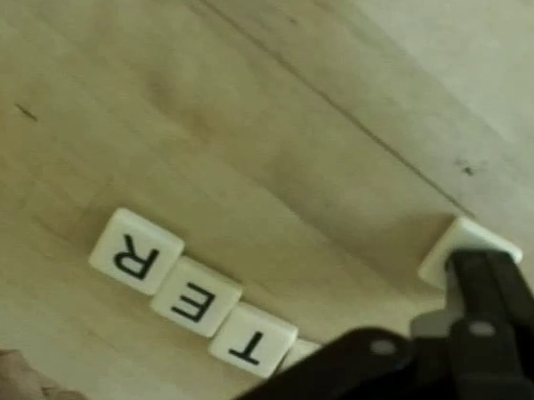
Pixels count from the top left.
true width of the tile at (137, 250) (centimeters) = 2
